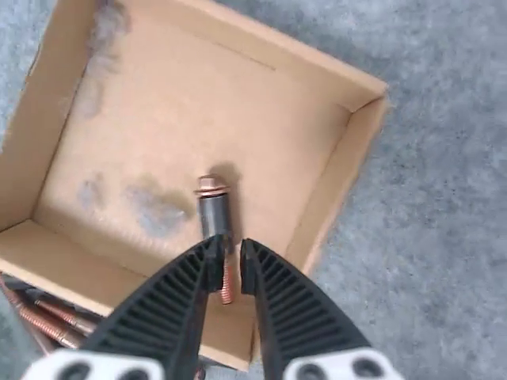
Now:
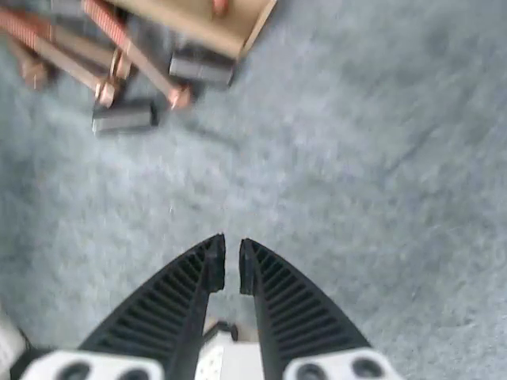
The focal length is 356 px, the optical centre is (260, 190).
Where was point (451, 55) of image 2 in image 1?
[451, 325]
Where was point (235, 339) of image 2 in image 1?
out of view
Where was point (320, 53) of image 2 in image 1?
hidden
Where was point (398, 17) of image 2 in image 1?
[395, 295]
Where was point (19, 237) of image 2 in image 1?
out of view
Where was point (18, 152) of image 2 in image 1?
out of view
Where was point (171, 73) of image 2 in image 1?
hidden
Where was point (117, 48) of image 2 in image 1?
hidden
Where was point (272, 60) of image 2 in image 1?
hidden
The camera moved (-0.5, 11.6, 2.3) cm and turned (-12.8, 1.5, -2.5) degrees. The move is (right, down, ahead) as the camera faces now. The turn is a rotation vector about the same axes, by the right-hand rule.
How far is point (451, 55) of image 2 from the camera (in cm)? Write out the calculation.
Match in image 1: (451, 325)
Lens distortion: small
Without the rotation = (451, 325) rotated by (12.8, -1.5, 2.5) degrees = (425, 246)
Disparity in y = 246 − 55 = 191 px
Pixels from centre = 246 − 190 = 56 px
Depth = (focal length × move down − pixels from centre × move ahead) / disparity = (356 × 11.6 − 56 × 2.3) / 191 = (4129.6 − 128.8) / 191 = 4000.8 / 191 = 20.9 cm
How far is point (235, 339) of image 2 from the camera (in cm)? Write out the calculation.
Match in image 1: out of view, so can't triangulate
Depth ≈ 26.9 cm
